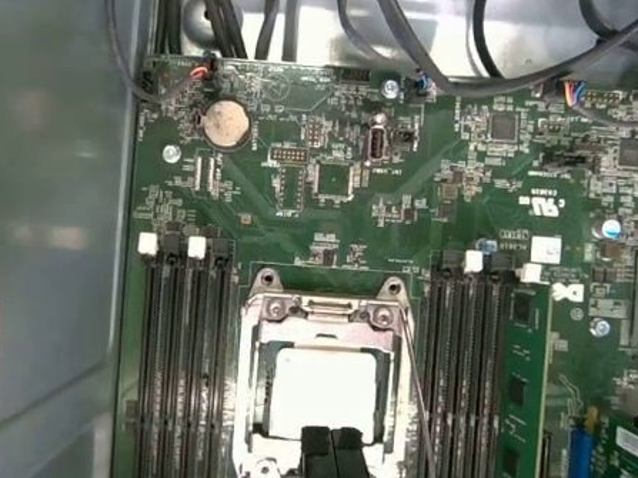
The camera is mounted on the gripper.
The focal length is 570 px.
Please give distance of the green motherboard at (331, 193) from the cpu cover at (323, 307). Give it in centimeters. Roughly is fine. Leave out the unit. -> 5
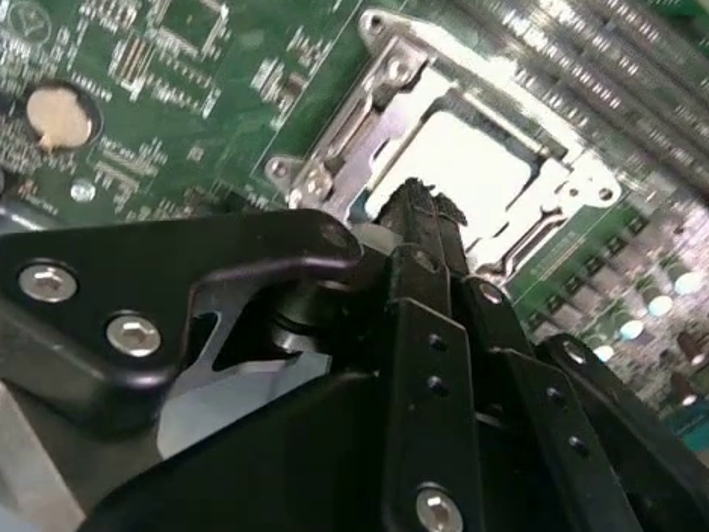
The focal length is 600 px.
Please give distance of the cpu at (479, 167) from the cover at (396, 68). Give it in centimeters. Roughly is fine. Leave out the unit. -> 4
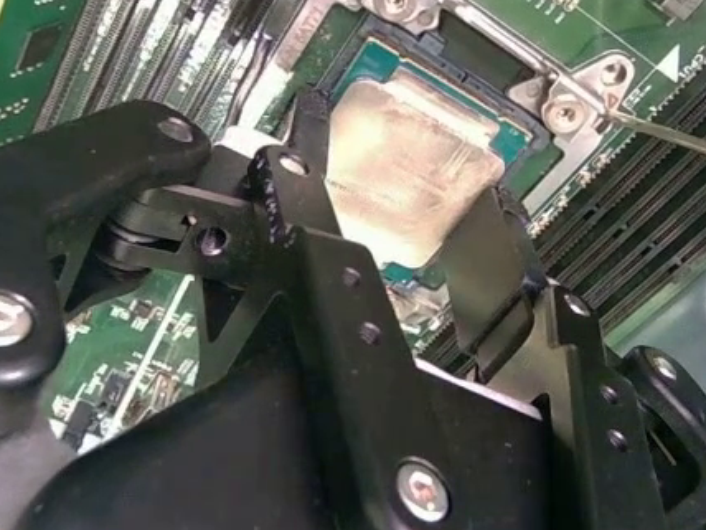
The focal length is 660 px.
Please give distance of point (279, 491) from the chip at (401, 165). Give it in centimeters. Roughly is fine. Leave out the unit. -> 10
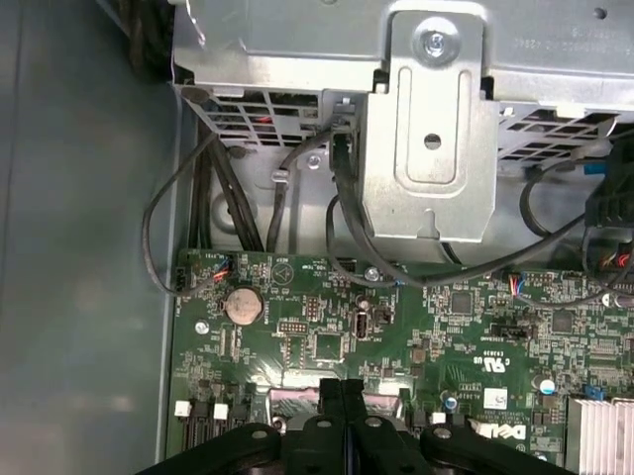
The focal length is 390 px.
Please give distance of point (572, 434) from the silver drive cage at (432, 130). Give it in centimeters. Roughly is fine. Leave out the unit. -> 19
